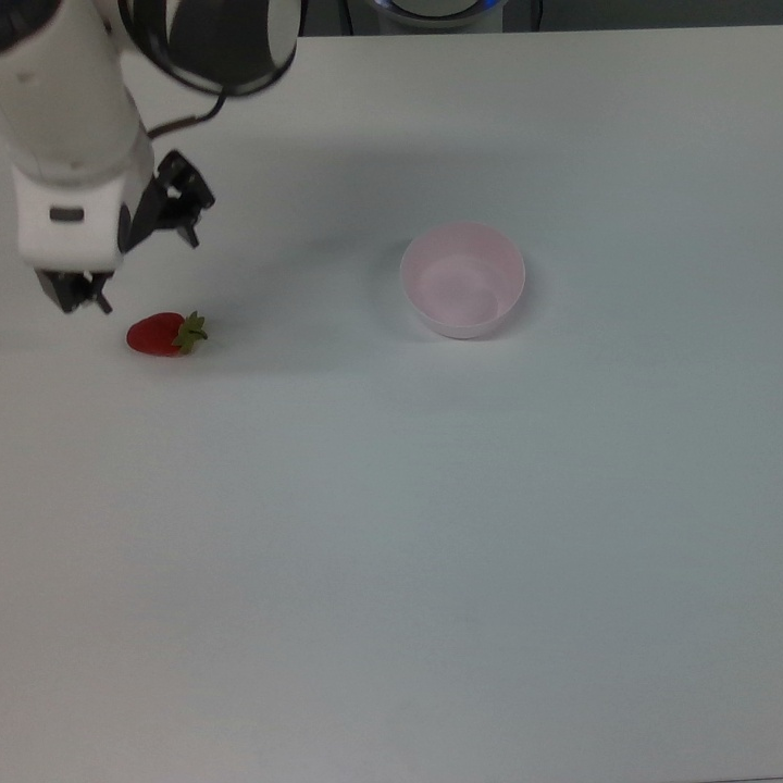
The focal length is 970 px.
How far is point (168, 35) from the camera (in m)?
0.59
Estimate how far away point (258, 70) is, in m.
0.62
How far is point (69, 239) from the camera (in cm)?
63.1
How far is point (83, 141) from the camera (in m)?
0.60
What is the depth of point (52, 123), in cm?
56.5
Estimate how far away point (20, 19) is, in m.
0.51
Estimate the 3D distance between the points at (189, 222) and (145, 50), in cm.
21.8
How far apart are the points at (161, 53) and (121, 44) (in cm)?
2.7
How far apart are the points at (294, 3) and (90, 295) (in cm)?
31.1
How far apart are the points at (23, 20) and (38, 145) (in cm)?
9.1
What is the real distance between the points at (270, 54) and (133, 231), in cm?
18.8
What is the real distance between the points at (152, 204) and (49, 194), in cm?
9.2
